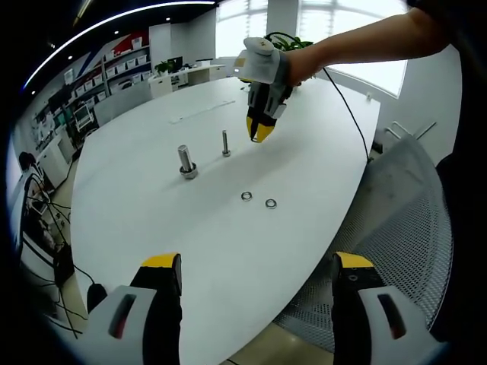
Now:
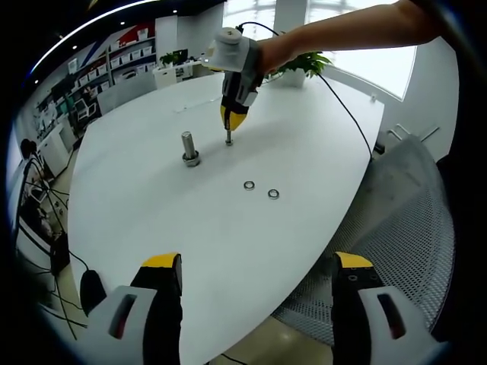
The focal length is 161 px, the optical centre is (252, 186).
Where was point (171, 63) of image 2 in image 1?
[166, 71]
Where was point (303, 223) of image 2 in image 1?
[302, 231]
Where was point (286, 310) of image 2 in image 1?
[287, 317]
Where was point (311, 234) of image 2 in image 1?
[310, 242]
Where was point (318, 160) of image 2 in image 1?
[315, 166]
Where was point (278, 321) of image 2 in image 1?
[280, 327]
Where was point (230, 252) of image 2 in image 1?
[231, 262]
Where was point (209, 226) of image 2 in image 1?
[209, 238]
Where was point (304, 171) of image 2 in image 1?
[301, 178]
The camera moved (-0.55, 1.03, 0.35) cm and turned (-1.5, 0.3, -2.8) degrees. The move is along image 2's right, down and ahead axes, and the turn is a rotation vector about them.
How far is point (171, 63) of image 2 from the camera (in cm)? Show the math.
In image 1: (166, 71)
Lens distortion: too large to triangulate
Depth by eye ≈ 203.0 cm
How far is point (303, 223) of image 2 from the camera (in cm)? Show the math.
In image 1: (302, 231)
Lens distortion: small
Without the rotation = (302, 231) rotated by (1.5, -0.3, 2.8) degrees = (299, 229)
Shift in y = 229 - 223 = 6 px, too small to triangulate
Depth by eye ≈ 22.6 cm
